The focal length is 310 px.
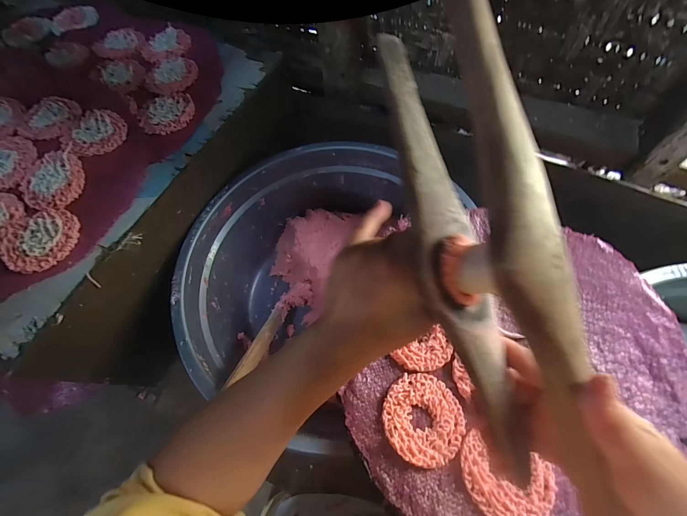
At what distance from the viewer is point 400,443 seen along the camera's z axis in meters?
0.29

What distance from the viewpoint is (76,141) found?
39.2 centimetres

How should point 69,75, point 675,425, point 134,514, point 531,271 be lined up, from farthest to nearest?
point 69,75 → point 675,425 → point 134,514 → point 531,271

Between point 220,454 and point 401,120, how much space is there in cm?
25.2

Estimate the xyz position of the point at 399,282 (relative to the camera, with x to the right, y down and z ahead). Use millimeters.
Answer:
(36, 16, 195)

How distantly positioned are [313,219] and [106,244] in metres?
0.30

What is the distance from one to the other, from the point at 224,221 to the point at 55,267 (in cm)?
19.6

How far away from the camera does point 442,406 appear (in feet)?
1.01

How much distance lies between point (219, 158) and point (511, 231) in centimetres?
40.9

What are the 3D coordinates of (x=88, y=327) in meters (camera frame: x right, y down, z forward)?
(-0.284, 0.077, 0.340)

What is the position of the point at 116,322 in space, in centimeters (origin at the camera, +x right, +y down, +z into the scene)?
(-27.9, 7.9, 37.5)

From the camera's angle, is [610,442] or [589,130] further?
[589,130]

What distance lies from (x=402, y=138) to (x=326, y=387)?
0.17 m

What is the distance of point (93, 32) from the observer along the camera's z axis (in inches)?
19.42

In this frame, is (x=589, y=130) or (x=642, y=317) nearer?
(x=642, y=317)

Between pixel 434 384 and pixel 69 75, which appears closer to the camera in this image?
pixel 434 384

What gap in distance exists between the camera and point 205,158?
0.41m

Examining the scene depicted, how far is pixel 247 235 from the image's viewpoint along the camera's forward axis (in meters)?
0.51

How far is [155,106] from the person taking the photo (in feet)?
1.40

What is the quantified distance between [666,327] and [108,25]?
87.8 centimetres

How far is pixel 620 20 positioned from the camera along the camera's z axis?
0.42 metres

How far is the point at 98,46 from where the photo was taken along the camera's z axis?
482 mm

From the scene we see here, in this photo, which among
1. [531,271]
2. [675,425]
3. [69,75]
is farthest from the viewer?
[69,75]
